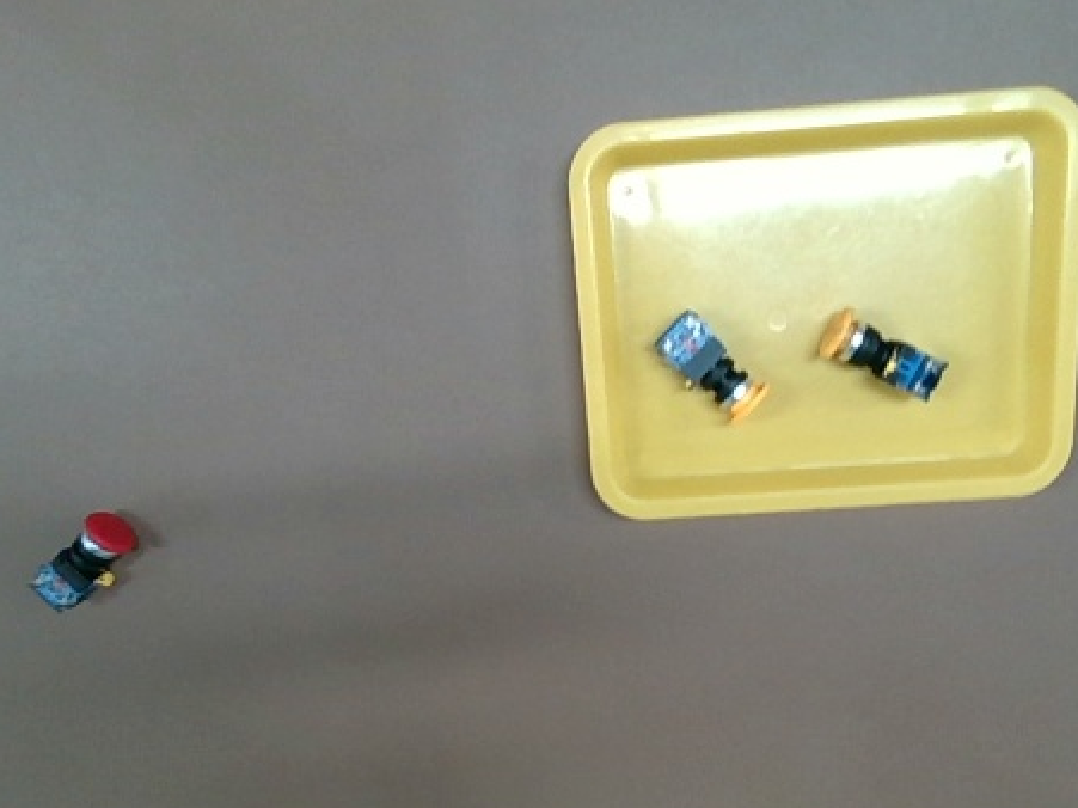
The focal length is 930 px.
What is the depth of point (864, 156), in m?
0.612
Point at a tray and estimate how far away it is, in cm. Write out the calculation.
Pixel: (854, 450)
Edges: (824, 105), (854, 508)
Span in the image = √((854 − 824)² + (508 − 105)²) = 404 px
Physical span ≈ 26.6 cm
Distance from the camera = focal length × physical span / span in the image = 930 × 26.6 / 404 = 61.2 cm
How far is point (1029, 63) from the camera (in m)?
0.591
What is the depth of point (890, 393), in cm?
65.2
